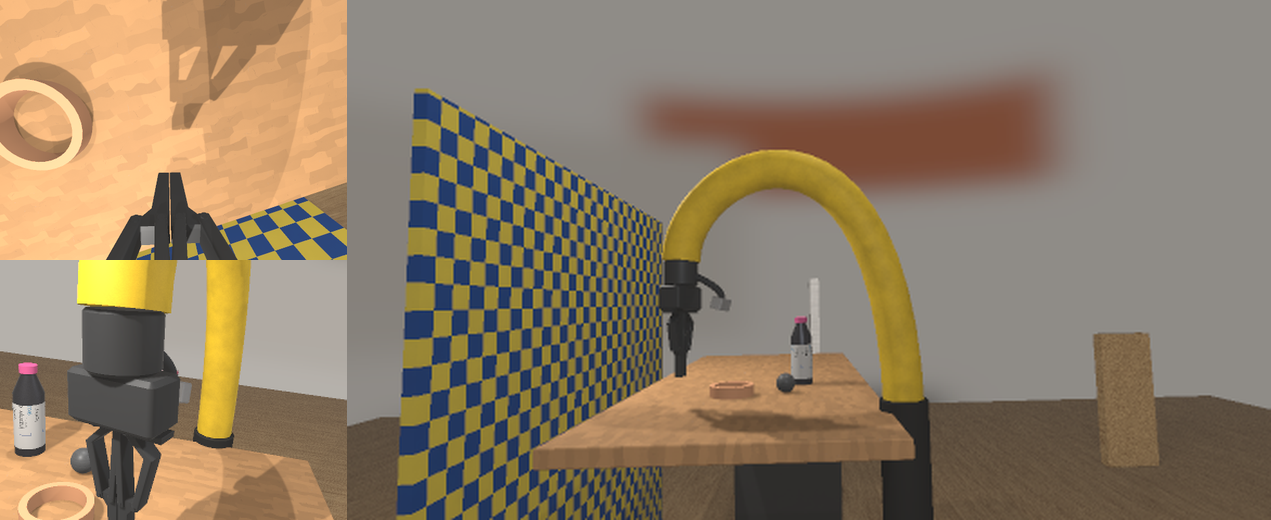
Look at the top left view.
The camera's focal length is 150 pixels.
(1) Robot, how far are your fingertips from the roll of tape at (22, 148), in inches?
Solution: 6.8 inches
